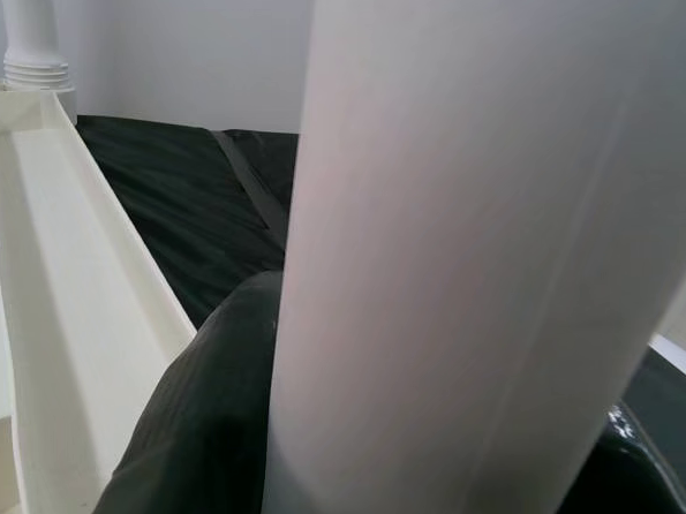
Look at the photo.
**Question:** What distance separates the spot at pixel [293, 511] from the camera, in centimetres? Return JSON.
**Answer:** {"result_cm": 5.8}

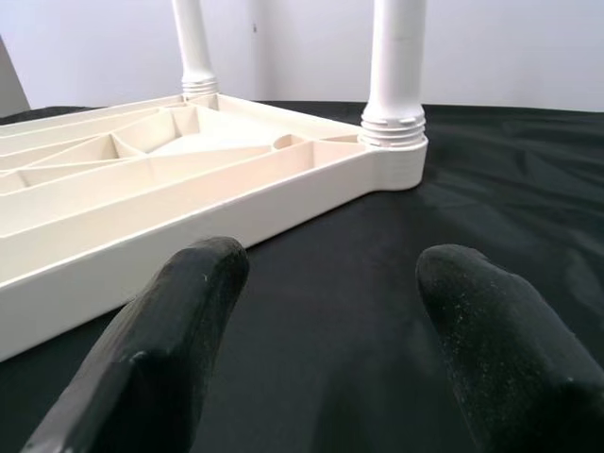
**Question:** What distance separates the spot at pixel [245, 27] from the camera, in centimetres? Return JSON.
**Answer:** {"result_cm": 60.6}

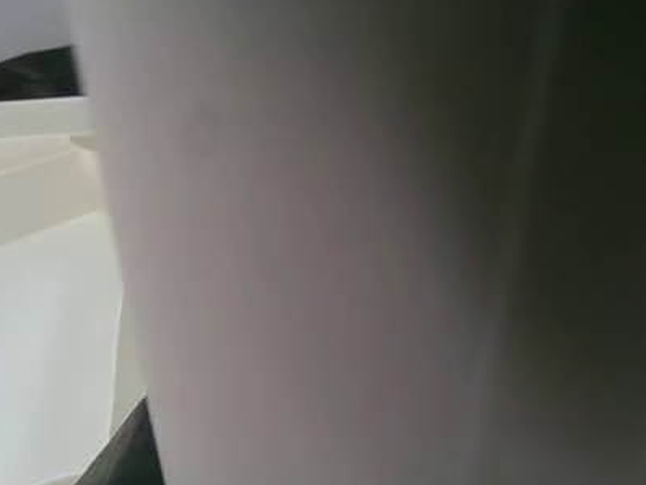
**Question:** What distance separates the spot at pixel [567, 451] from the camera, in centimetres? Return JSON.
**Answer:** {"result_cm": 5.2}

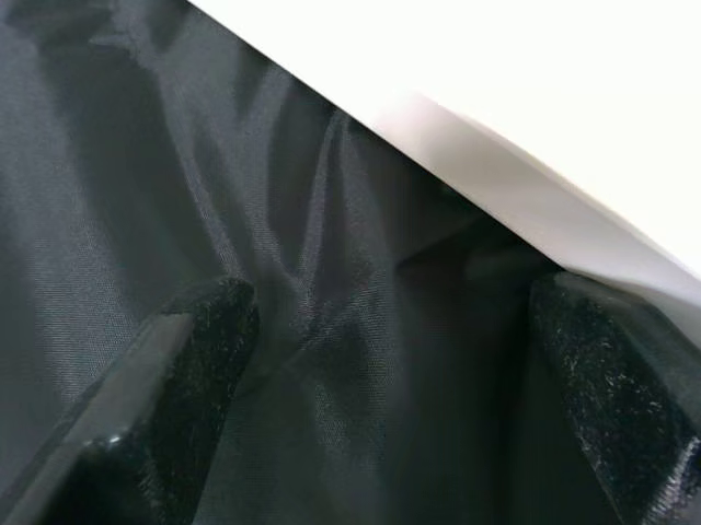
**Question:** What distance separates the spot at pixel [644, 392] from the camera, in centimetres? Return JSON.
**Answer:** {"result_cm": 6.2}

